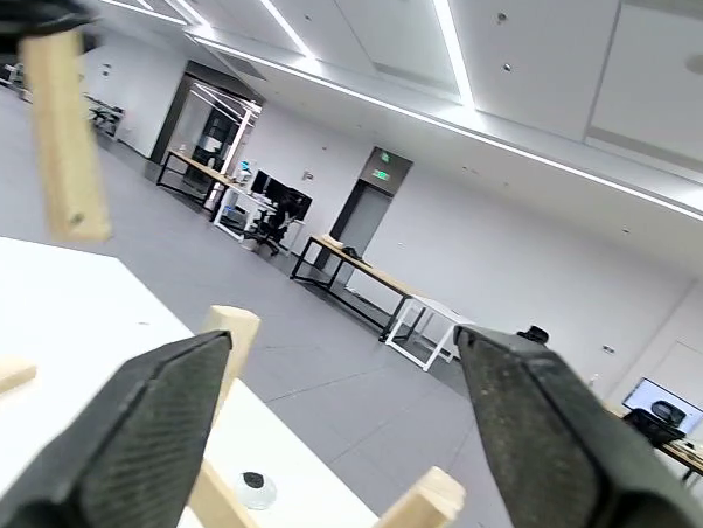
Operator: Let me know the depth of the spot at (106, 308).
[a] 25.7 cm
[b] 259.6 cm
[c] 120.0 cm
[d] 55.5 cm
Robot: d
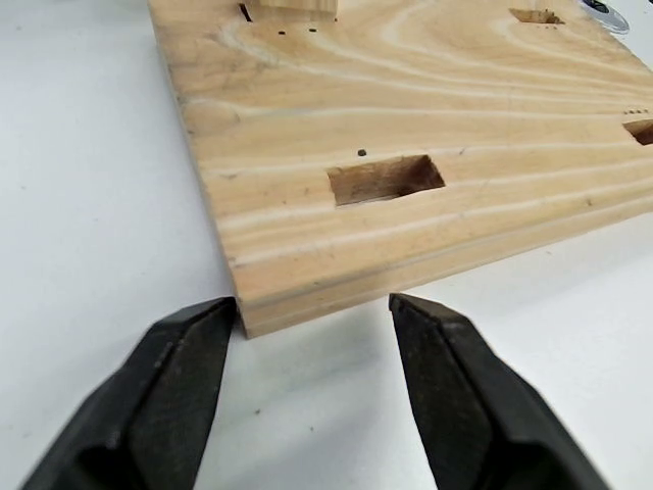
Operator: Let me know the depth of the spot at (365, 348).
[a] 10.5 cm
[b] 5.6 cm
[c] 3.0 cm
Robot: a
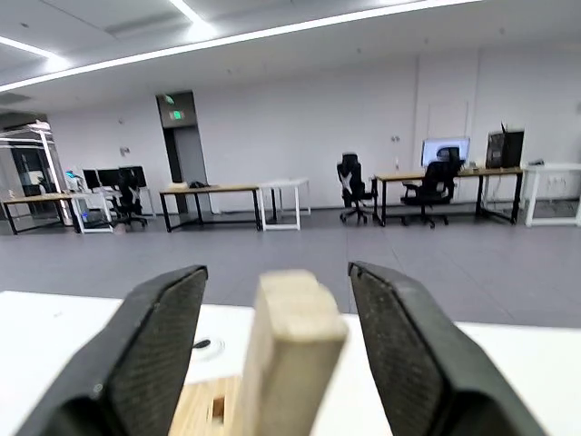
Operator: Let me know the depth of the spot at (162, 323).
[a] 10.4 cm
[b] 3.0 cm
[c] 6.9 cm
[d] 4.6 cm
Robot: c
